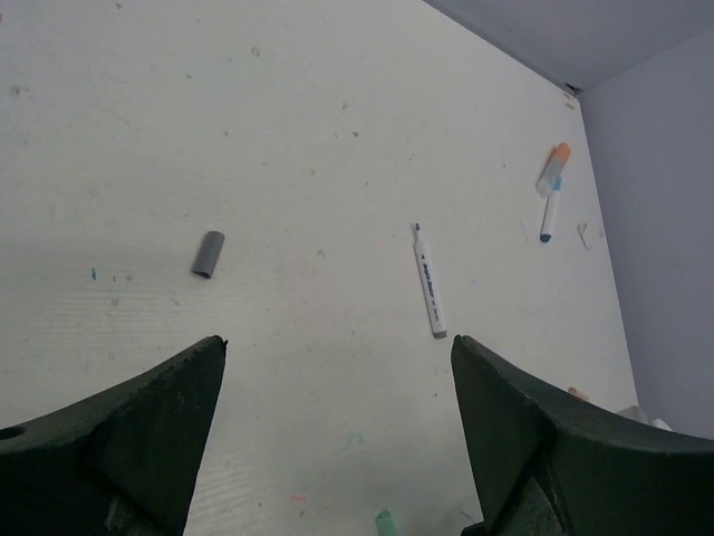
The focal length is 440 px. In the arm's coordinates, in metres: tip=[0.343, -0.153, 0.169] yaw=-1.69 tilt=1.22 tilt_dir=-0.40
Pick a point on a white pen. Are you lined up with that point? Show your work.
White pen: pixel (420, 246)
Spot straight below the gripper: (193, 367)
Offset right in the image ≈ 0.201 m
Offset up in the image ≈ 0.123 m
Image right, in the arm's axes = (cos(yaw), sin(yaw)) = (cos(-1.69), sin(-1.69)) = (-0.119, -0.993)
Image up, in the arm's axes = (-sin(yaw), cos(yaw)) = (0.993, -0.119)
Move = offset right × image right + offset up × image up = 0.201 × (-0.119, -0.993) + 0.123 × (0.993, -0.119) = (0.098, -0.214) m
Goal = tip + move = (0.343, -0.153) + (0.098, -0.214) = (0.441, -0.367) m
Distance to move = √(0.098² + (-0.214)²) = 0.235 m
Lined up (within 0.02 m)? 0.235 ≥ 0.02, so no
